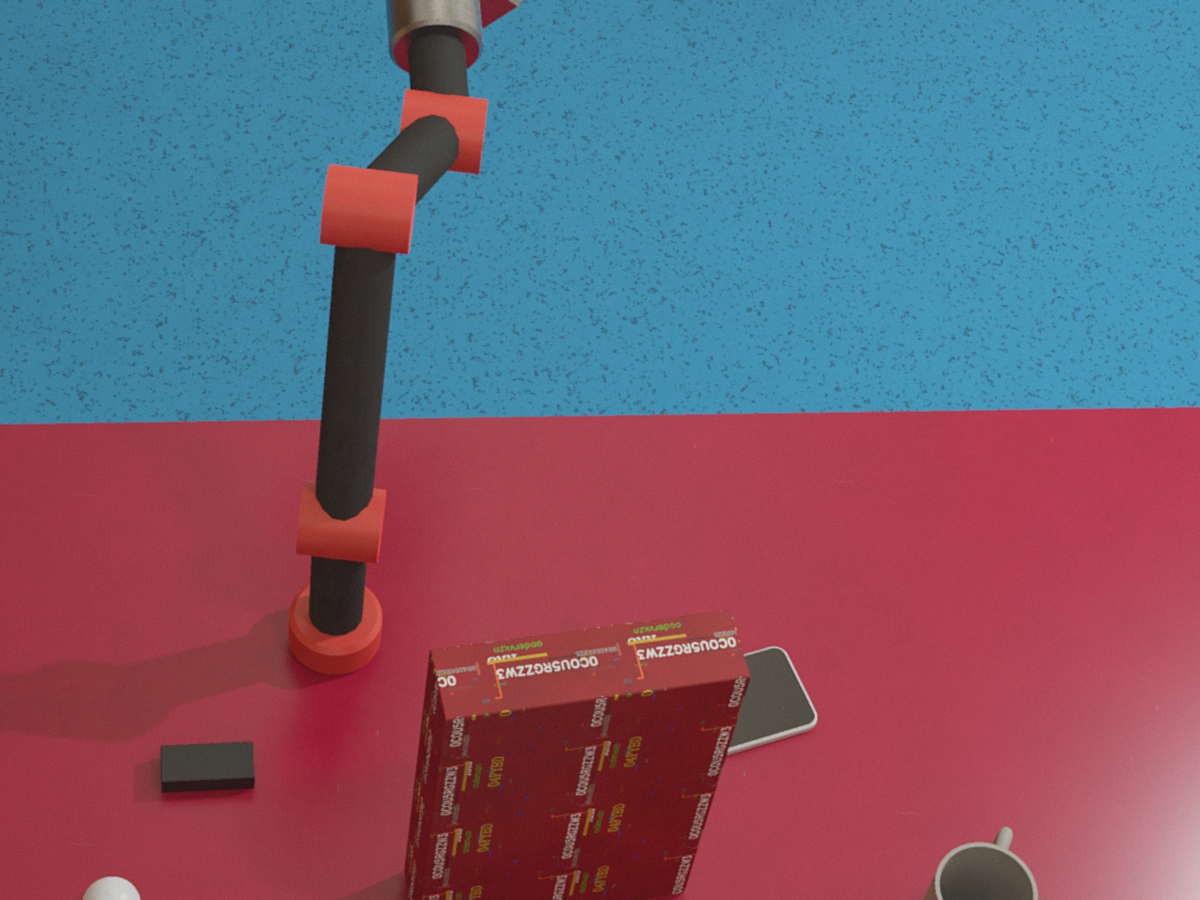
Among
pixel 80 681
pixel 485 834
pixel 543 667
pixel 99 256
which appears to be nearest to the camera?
pixel 543 667

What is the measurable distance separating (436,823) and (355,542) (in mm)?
224

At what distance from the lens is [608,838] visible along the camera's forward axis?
5.840 feet

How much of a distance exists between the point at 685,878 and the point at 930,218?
1.474 meters

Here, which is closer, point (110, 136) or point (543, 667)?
point (543, 667)

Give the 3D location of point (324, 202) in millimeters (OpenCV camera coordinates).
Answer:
(-175, -157, 1671)

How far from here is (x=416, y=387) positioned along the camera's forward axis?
2.934 metres

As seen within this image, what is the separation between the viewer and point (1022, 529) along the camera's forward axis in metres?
2.104

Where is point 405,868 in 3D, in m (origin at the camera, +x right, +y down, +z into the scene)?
(-0.137, 0.296, 1.856)

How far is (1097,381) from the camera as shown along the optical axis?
305.1 cm

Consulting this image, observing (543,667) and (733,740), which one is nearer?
(543,667)

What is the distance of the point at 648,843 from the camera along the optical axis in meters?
1.800

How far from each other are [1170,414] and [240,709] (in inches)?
32.12

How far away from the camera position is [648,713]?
1648 millimetres

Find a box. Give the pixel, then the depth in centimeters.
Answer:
(573, 761), 167.8 centimeters

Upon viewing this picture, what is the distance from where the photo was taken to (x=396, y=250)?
169.2 cm

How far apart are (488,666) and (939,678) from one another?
51.2 centimetres

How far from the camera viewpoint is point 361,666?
195.3cm
